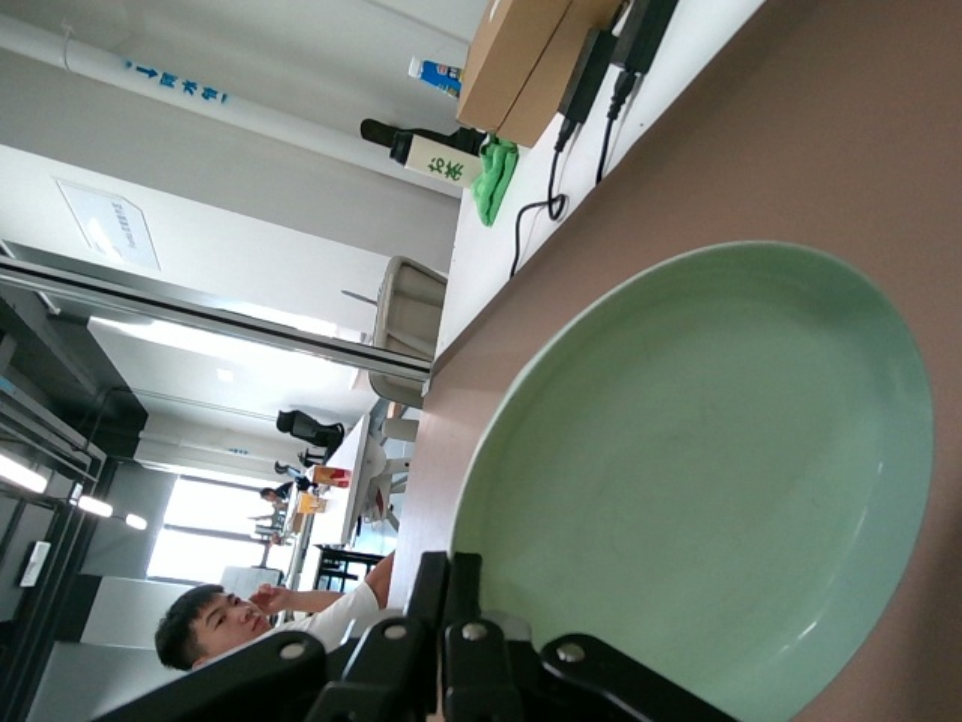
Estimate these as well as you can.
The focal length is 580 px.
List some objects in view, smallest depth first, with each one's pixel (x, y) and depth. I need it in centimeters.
1. light green plate: [717, 474], 18.5 cm
2. black power adapter: [588, 75], 75.2 cm
3. cardboard box: [522, 56], 82.4 cm
4. green cloth: [499, 158], 107.9 cm
5. beige chair: [412, 294], 156.5 cm

